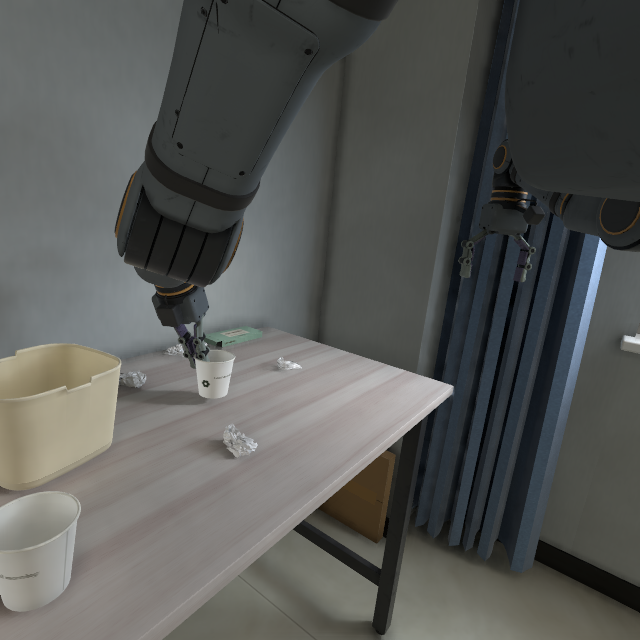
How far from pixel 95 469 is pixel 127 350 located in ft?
1.41

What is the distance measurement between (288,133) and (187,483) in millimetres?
998

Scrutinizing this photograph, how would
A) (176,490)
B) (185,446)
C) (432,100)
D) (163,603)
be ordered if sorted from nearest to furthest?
1. (163,603)
2. (176,490)
3. (185,446)
4. (432,100)

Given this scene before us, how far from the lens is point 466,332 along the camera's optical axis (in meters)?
1.39

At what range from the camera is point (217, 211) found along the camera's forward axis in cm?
30.3

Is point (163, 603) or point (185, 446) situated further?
point (185, 446)

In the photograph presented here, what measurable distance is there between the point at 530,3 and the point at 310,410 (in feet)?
2.22

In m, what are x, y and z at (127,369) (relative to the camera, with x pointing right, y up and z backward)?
(-0.410, -0.105, -0.876)

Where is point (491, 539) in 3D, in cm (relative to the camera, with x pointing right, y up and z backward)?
(57.3, -73.4, -137.6)

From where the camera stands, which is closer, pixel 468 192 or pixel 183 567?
pixel 183 567

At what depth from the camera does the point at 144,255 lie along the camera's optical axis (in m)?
0.32

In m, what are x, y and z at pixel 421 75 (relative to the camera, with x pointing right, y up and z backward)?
(0.292, 0.704, -1.186)

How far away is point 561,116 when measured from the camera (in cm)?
19.0

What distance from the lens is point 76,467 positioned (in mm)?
549

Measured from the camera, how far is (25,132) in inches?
27.43

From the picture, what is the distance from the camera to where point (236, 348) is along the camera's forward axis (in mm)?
1071

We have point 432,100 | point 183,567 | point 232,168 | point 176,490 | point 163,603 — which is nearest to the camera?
point 232,168

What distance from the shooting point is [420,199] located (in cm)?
124.1

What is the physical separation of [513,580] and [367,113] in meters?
1.59

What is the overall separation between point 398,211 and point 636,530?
1231 mm

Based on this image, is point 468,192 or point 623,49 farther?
point 468,192

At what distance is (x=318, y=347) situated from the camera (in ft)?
3.76

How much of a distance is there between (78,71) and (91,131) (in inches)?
3.85
